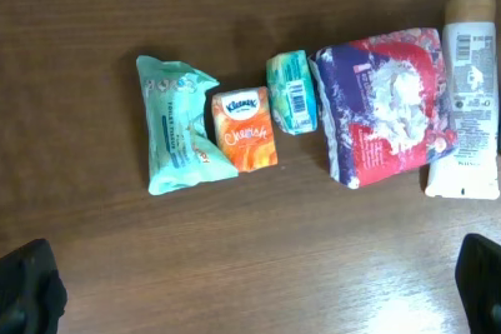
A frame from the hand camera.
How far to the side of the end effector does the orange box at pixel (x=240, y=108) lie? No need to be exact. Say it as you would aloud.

Two centimetres to the left

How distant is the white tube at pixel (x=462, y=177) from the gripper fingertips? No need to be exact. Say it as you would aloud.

Forty-one centimetres

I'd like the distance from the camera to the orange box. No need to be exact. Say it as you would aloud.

Thirty-eight centimetres

